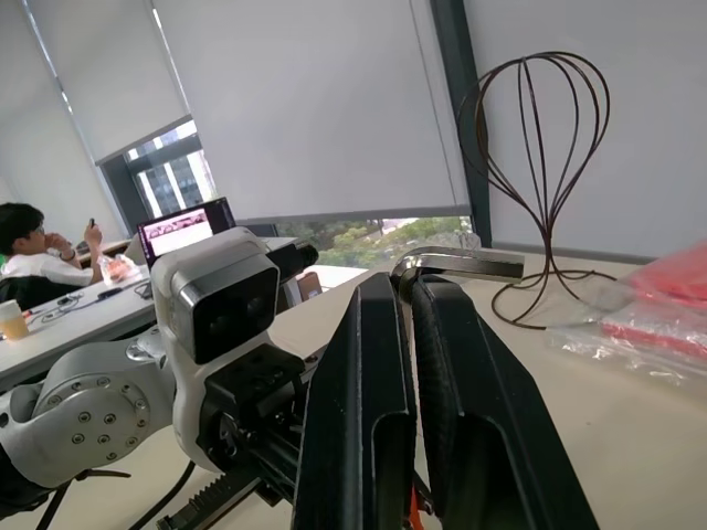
Q: Please tell me whether pixel (458, 231) or the loose hex key at (464, 264) is farther from the camera.
A: Pixel (458, 231).
Q: I'd like the distance from the camera to pixel (136, 382). Roughly is fine.
A: 23 cm.
Q: Find the depth of pixel (497, 316). Roughly is fine.
A: 54 cm.
Q: Tell me which of pixel (603, 273) and pixel (630, 366) sits nearer to the lens.
A: Pixel (630, 366).
Q: From where the camera is, is pixel (76, 406) the more distant one compared to pixel (261, 453)? (Y/N)
A: Y.
Q: Pixel (603, 273) is how far from the loose hex key at (464, 264)? Roughly is fine.
A: 56 cm.
